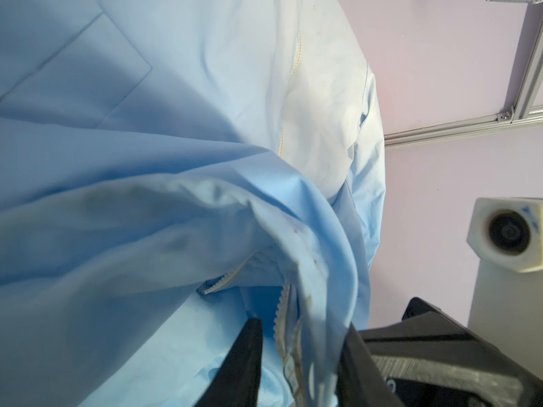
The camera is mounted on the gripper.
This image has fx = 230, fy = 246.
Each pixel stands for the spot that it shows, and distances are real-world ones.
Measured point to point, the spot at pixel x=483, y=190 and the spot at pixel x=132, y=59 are 31.9 inches apart.
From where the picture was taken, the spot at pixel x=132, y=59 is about 5.5 inches away.
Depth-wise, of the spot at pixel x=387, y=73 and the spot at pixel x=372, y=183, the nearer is the spot at pixel x=372, y=183.
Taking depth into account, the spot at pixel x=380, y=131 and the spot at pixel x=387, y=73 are 13.6 inches apart.
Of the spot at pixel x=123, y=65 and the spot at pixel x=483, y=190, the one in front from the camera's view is the spot at pixel x=123, y=65.
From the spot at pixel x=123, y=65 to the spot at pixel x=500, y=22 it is 26.6 inches.
